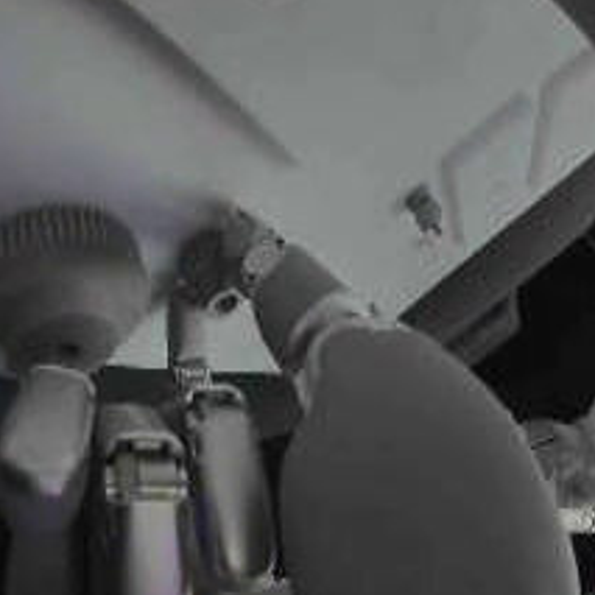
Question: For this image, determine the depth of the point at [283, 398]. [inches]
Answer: Approximately 14 in.

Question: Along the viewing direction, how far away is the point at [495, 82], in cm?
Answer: Approximately 14 cm.

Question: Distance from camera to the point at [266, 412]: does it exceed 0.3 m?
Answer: Yes.

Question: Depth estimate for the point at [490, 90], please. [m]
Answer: Approximately 0.14 m.

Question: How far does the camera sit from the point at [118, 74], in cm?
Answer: Approximately 7 cm.

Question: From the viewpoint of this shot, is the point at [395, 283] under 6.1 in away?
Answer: No.

